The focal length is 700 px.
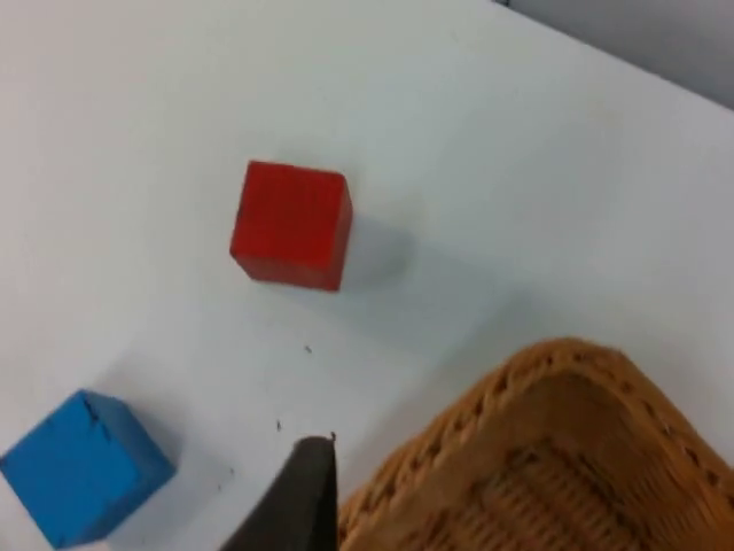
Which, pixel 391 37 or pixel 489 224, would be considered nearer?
pixel 489 224

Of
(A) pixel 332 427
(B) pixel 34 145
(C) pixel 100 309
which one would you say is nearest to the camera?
(A) pixel 332 427

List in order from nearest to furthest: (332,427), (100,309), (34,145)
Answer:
(332,427), (100,309), (34,145)

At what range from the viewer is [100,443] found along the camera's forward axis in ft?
1.034

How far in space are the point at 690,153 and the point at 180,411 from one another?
0.306 meters

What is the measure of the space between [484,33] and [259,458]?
0.271 meters

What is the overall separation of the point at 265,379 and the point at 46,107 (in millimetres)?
213

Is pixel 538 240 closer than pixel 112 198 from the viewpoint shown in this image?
Yes

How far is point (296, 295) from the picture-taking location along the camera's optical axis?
377 mm

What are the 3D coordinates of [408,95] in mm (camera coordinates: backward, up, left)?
(-403, 115, -25)

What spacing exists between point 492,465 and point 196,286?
0.182m

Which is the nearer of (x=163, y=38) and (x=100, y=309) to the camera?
(x=100, y=309)

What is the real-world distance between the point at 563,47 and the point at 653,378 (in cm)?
19.3

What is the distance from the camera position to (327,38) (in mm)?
416

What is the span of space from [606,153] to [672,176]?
0.037 m

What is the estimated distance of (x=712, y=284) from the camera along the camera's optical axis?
1.192 ft

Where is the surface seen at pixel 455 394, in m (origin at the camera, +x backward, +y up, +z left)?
(-0.358, -0.051, -0.046)

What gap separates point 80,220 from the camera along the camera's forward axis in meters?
0.398

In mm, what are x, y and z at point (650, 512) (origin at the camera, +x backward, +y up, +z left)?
(-318, -98, -128)

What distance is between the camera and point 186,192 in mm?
398

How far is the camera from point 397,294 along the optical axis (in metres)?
0.374

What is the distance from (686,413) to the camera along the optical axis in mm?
348

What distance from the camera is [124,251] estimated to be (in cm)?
39.1
